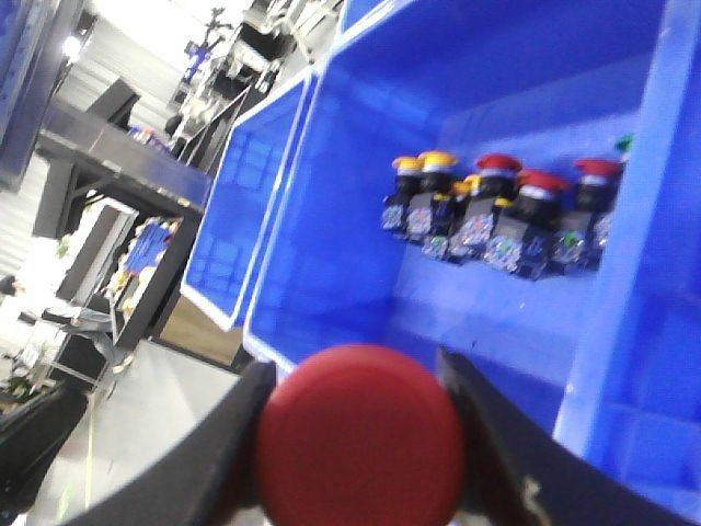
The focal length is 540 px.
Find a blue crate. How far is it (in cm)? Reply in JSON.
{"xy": [237, 224], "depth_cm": 102.1}
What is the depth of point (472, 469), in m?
0.088
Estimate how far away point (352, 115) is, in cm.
59.4
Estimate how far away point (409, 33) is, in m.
0.479
